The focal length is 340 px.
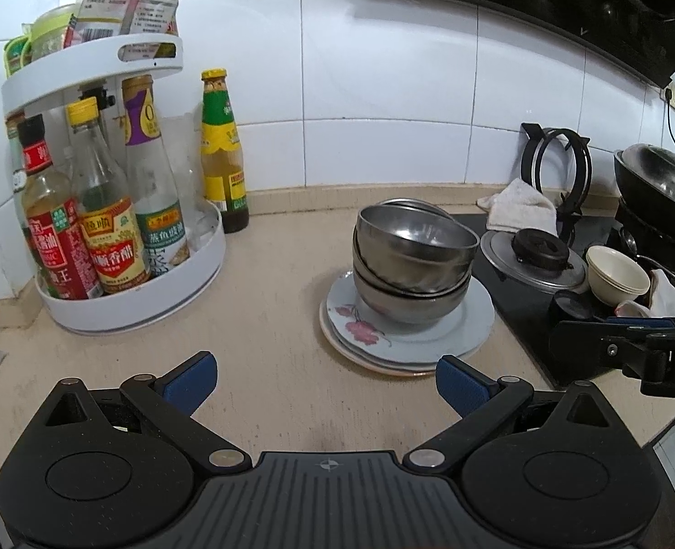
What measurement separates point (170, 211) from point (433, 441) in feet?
1.21

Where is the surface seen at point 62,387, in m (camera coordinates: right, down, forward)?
(-0.082, 0.034, 0.073)

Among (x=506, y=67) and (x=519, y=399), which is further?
(x=506, y=67)

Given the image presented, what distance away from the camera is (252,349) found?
0.33 m

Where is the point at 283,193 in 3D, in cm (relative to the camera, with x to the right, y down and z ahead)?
(-9.5, -14.4, 59.2)

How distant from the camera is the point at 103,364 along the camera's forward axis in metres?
0.30

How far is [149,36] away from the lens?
0.786 feet

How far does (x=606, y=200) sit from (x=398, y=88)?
2.281 ft

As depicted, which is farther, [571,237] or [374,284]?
[571,237]

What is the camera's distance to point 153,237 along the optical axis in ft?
1.14

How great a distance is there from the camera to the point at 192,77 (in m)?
0.46

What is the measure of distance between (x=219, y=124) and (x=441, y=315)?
400 mm

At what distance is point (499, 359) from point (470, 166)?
45.6cm

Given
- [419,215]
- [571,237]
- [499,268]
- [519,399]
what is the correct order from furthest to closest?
[571,237], [499,268], [419,215], [519,399]

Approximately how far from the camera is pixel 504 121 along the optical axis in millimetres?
590

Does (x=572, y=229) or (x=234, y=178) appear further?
(x=572, y=229)

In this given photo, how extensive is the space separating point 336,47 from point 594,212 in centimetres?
75.0

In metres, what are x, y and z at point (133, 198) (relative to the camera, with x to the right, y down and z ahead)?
(-0.222, -0.084, 0.317)

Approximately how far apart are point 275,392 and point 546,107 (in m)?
0.76

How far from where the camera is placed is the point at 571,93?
1.841 ft

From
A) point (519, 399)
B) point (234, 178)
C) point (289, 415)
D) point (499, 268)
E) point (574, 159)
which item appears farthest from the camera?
point (574, 159)

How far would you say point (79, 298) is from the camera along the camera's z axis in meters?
0.30

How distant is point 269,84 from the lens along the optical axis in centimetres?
49.4
